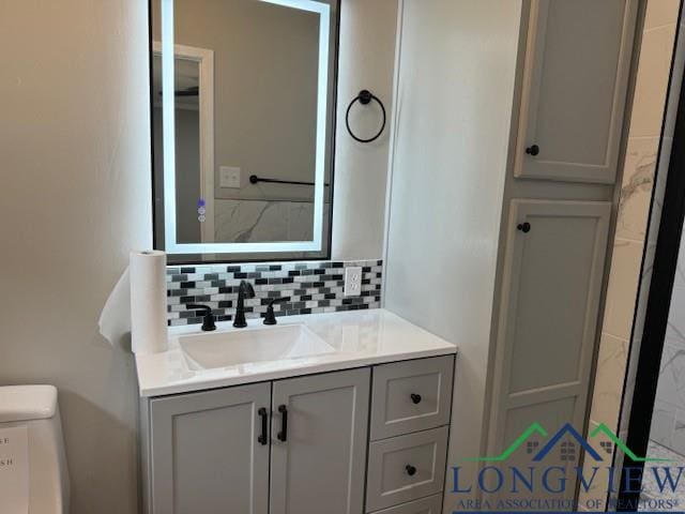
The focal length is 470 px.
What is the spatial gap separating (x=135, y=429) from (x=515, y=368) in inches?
48.8

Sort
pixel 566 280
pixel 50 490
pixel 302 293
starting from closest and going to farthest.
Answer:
1. pixel 50 490
2. pixel 566 280
3. pixel 302 293

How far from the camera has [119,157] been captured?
1.44 m

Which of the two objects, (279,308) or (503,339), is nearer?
(503,339)

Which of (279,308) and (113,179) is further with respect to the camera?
(279,308)

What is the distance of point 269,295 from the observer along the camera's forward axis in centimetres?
172

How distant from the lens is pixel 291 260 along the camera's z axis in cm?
176

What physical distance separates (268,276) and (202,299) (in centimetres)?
24

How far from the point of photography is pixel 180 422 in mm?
1188

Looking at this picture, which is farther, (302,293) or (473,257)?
(302,293)

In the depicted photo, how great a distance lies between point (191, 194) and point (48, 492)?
924 millimetres

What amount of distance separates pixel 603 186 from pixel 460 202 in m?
0.47

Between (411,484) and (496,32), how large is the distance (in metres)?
1.41

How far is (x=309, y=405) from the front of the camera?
134 centimetres

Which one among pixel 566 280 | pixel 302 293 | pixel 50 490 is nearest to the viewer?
pixel 50 490

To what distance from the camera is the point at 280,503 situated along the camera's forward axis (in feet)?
4.40

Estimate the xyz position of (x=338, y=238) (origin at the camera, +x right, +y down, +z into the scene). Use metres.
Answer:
(-0.01, -0.07, 1.83)

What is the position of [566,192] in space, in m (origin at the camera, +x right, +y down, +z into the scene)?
(0.69, -0.20, 1.46)

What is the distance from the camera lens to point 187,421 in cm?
120

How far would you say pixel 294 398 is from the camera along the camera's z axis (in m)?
1.31

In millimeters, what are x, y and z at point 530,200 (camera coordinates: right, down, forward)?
(544, -163, 1371)

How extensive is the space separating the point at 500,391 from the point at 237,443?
2.58 feet

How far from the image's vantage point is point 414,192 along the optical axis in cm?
172
